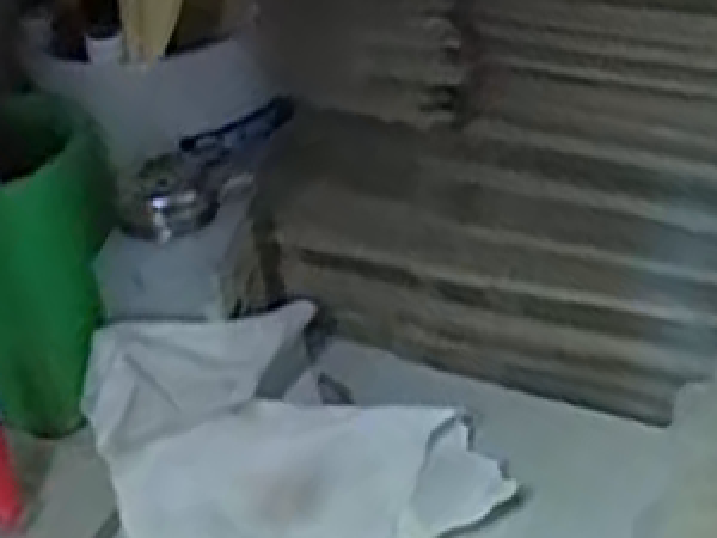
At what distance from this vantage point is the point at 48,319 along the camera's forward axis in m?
0.595

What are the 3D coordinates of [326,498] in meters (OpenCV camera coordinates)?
(-0.012, 0.085, 0.556)

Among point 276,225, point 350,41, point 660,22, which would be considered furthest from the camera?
point 276,225

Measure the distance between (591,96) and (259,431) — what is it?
0.569 feet

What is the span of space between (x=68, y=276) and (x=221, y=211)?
0.066m

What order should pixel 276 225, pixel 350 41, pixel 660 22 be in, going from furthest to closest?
pixel 276 225, pixel 350 41, pixel 660 22

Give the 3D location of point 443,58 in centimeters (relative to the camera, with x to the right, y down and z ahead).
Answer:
(3.1, -7.7, 55.1)

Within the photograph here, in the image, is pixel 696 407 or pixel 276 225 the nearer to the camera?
pixel 696 407

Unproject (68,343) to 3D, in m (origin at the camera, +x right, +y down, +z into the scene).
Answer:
(-0.116, 0.030, 0.600)

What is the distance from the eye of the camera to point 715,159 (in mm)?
526

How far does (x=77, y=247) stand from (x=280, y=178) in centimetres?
9.9

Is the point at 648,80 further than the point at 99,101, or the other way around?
the point at 99,101

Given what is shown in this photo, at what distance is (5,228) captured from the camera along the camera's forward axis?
1.884ft

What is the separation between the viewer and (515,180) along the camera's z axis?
1.894 ft

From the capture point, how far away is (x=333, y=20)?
0.563m

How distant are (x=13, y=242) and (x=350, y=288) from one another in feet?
0.478

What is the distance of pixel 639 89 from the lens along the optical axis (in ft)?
1.735

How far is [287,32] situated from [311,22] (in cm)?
1.7

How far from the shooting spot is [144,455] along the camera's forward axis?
555 mm

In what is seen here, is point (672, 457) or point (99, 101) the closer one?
point (672, 457)

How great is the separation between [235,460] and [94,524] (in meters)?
0.058

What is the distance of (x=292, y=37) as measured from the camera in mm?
585

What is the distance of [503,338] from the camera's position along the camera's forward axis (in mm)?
607
